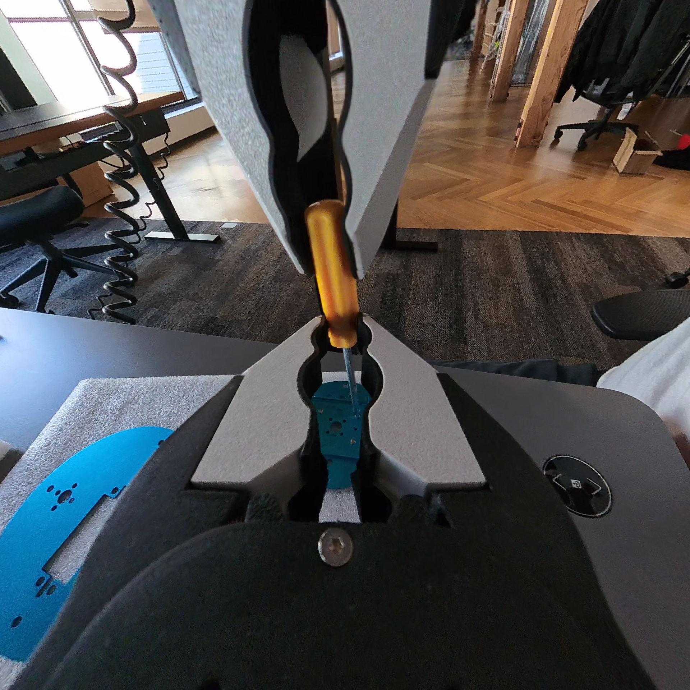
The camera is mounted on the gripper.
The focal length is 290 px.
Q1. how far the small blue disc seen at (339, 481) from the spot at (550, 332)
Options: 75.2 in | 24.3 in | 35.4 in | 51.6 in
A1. 51.6 in

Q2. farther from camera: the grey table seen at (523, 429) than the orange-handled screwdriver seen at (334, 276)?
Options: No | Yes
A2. Yes

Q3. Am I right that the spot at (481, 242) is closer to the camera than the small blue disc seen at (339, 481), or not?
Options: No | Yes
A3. No

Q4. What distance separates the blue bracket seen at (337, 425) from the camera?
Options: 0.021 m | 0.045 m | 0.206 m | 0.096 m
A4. 0.206 m

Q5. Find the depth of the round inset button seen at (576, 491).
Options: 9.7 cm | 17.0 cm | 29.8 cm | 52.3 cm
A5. 17.0 cm

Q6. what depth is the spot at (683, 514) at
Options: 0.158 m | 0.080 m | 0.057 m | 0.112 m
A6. 0.158 m

